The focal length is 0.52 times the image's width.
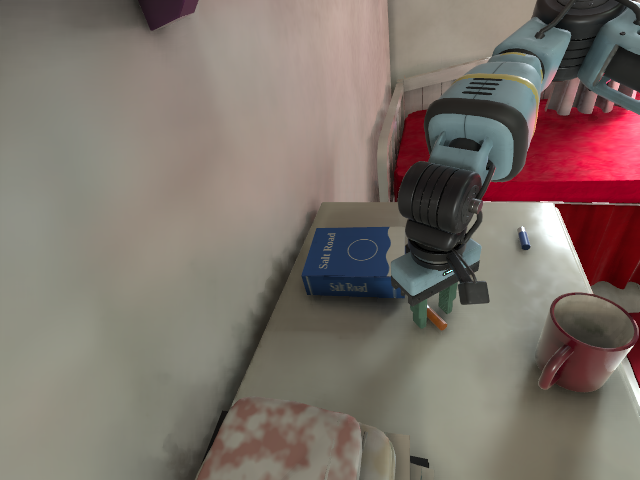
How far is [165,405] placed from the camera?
385 mm

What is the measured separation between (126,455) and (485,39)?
228.8 cm

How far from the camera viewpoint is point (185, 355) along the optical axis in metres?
0.413

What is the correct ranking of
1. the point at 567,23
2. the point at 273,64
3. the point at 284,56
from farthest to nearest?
the point at 284,56, the point at 273,64, the point at 567,23

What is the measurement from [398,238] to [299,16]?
0.506 m

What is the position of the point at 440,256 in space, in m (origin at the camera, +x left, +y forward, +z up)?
(-0.140, 0.398, -0.019)

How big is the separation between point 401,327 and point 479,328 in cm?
11.1

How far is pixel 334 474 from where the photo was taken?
0.858 ft

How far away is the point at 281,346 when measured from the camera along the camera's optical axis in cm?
53.8

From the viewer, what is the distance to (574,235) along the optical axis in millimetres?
1423

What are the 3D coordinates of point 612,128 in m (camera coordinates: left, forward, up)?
(-1.307, 1.527, 0.498)

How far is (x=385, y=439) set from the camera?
0.299 metres

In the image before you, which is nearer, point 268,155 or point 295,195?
point 268,155

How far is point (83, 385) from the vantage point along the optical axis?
0.957 ft

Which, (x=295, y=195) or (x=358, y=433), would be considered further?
(x=295, y=195)

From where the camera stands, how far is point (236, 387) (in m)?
0.528

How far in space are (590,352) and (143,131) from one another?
51.5 cm

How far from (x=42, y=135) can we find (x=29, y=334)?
0.483ft

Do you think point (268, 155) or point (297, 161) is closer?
point (268, 155)

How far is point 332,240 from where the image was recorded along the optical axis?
2.089 ft

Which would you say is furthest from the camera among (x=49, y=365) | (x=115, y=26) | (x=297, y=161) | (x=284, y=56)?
(x=297, y=161)

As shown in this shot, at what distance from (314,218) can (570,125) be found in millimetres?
1501

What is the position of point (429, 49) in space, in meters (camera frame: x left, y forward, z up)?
(-0.629, 1.963, 1.094)
